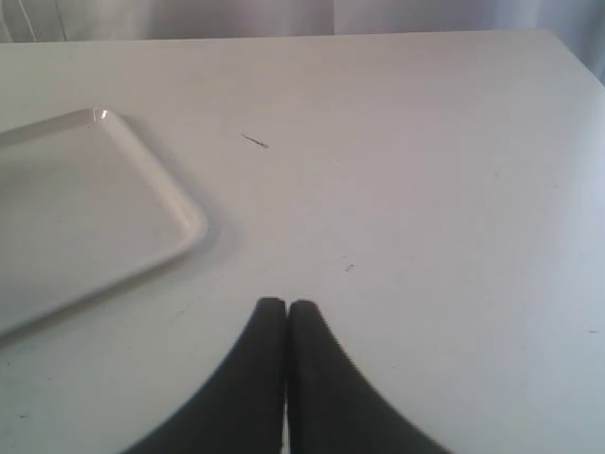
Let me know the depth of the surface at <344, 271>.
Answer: That's 355 mm.
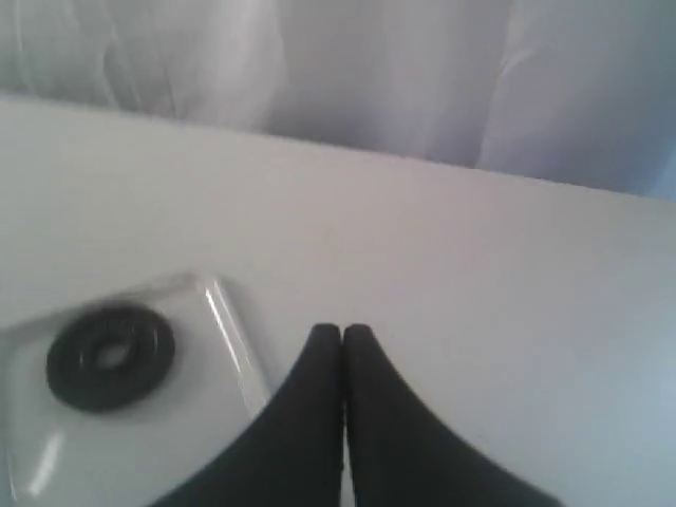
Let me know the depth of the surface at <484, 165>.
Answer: That's 615 mm.
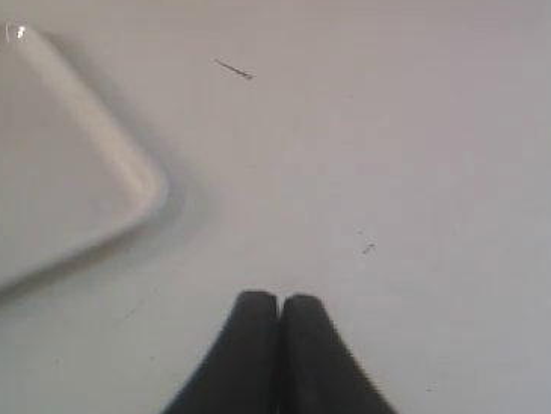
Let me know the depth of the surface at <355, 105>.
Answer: That's 447 mm.
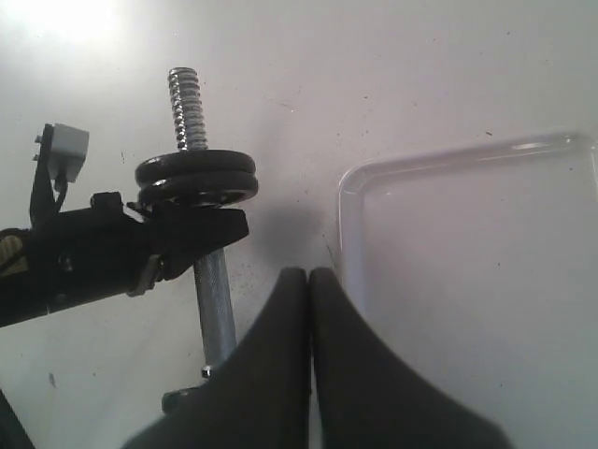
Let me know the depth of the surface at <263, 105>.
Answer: That's 443 mm.
